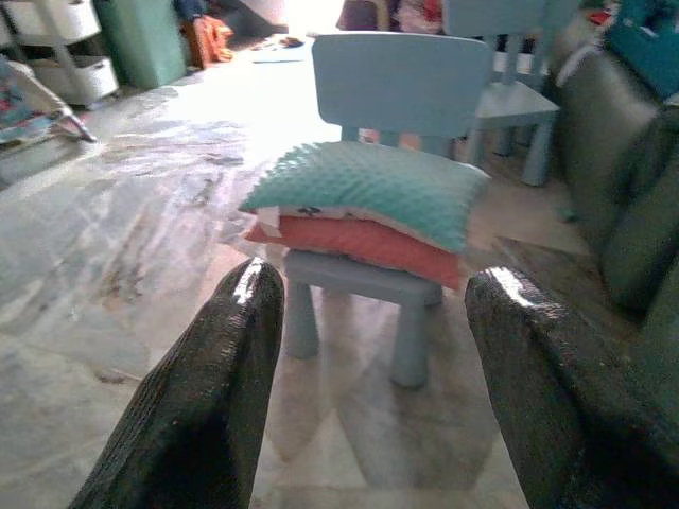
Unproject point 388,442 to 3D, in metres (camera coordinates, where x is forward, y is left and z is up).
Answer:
(0.889, -0.105, -0.391)

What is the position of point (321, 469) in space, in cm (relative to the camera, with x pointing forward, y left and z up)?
(85.8, 3.1, -43.0)

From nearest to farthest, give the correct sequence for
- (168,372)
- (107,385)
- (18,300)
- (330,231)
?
(168,372) < (330,231) < (107,385) < (18,300)

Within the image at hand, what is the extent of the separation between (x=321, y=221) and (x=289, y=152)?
0.648 feet

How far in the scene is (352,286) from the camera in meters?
0.852

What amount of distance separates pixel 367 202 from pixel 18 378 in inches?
37.38

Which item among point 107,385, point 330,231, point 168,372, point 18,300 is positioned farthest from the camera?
point 18,300

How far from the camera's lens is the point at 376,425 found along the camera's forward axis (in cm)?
91.6

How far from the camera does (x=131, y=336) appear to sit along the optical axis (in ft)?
3.709

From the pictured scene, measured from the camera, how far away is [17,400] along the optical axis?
1.003 m

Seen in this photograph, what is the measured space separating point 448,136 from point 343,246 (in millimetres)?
329

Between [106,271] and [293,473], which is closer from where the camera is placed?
[293,473]

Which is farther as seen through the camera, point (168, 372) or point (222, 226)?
point (222, 226)

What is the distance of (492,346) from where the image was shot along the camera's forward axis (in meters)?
0.090

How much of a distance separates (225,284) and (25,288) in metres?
1.509

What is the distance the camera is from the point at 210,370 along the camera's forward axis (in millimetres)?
62

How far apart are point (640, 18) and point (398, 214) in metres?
0.964

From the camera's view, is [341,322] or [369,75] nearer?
[369,75]

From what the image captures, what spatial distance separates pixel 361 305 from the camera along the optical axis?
46.16 inches

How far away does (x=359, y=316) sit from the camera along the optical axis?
3.761 feet

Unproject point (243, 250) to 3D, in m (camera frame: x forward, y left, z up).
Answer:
(1.378, 0.298, 0.002)

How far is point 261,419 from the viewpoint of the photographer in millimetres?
79

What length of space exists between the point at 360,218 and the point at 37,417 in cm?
83.9
